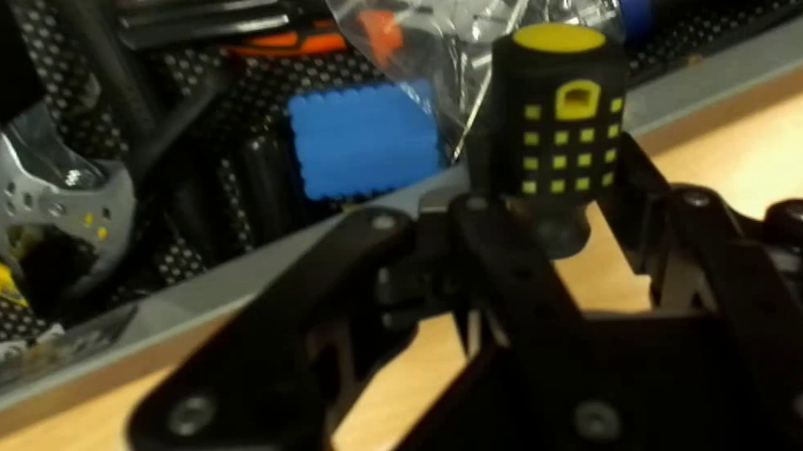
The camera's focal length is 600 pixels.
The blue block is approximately 5.3 cm in width.
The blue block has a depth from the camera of 22.6 cm.
